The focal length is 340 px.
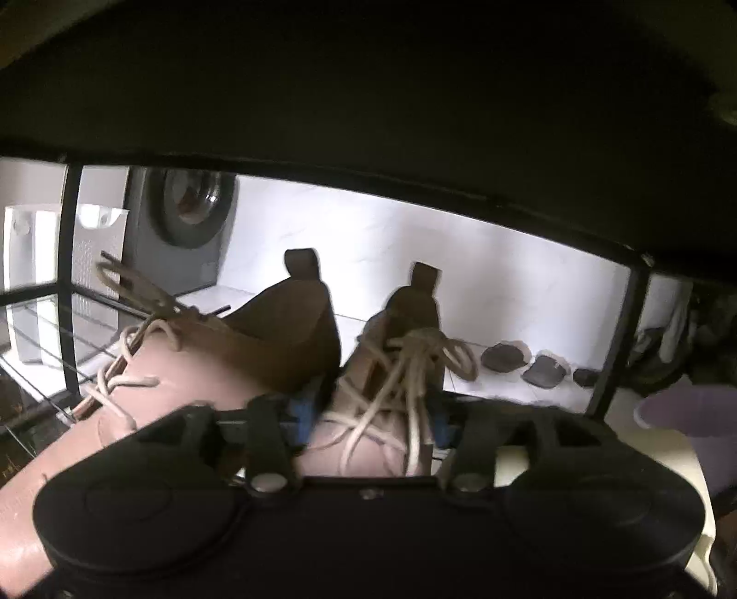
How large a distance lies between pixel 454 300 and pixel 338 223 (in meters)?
0.566

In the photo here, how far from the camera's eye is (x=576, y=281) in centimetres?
128.1

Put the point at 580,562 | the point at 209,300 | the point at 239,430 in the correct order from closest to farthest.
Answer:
the point at 580,562, the point at 239,430, the point at 209,300

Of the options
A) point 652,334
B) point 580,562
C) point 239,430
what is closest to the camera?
point 580,562

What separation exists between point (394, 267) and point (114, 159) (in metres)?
1.173

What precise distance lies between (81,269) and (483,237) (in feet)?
4.384

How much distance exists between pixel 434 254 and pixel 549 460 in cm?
133.4

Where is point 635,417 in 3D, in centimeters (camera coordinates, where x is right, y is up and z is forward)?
(80.6, -34.6, 77.0)

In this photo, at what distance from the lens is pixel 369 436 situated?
9.9 centimetres

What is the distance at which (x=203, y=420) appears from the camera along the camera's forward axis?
0.077m

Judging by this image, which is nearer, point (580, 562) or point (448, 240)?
point (580, 562)

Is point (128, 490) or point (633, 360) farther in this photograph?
point (633, 360)

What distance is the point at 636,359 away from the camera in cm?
104.2

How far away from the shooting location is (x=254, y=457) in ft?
0.208

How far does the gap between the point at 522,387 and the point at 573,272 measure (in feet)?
2.066

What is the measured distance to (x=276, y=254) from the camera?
143.5 centimetres

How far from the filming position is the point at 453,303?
1372 mm

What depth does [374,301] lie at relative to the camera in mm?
1414

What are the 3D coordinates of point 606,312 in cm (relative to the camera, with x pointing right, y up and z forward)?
(106.2, -4.3, 127.8)

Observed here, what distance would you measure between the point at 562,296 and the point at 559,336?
0.562 ft

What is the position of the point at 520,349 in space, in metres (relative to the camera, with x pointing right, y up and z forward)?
(0.530, -0.161, 1.121)

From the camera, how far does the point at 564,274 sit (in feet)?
4.221

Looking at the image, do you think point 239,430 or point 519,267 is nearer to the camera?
point 239,430
